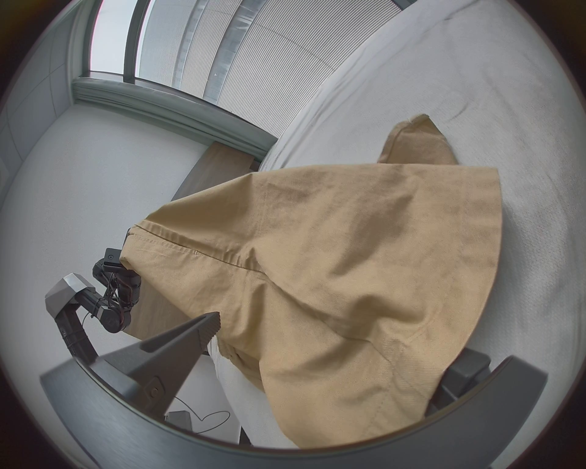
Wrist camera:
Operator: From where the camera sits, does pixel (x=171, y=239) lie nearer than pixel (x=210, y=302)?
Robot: No
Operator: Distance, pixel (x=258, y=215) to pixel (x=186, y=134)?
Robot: 155.1 cm
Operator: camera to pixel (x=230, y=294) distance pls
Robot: 16.1 cm
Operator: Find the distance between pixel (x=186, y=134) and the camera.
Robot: 109.0 cm
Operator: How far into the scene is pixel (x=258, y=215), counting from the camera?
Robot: 17.7 cm
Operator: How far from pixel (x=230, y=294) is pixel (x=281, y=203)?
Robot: 11.5 cm
